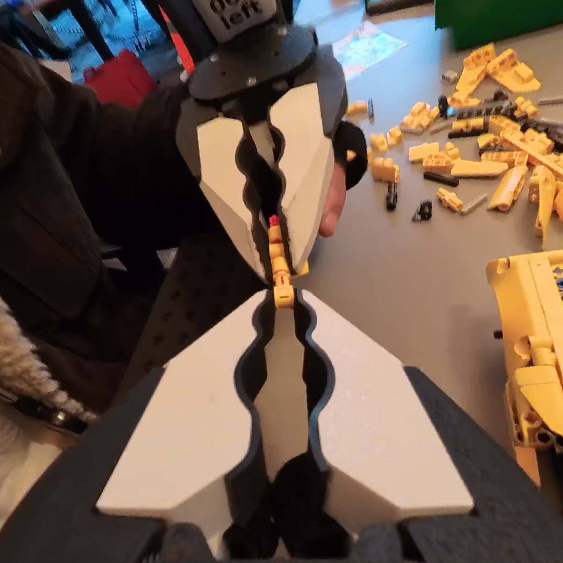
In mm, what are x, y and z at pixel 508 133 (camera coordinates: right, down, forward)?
(180, -112, 313)

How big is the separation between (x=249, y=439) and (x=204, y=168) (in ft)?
0.491

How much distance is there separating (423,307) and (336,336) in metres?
0.161

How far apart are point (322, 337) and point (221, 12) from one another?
0.678 ft

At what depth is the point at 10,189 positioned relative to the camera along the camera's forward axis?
268 mm

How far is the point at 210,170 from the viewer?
0.624 feet

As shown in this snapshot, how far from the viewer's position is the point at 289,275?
160 mm

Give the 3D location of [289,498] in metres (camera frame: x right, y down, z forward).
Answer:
(0.005, 0.117, 0.186)

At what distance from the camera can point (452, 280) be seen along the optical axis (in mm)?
252

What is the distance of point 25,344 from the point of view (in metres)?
0.219

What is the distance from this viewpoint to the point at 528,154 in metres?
0.290

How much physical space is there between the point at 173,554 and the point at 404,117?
422mm

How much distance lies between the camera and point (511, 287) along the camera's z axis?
0.183m

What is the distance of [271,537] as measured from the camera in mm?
177

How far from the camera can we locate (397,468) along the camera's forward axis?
6.5cm

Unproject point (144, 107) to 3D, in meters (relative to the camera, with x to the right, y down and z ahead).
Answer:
(-0.124, -0.154, 0.376)
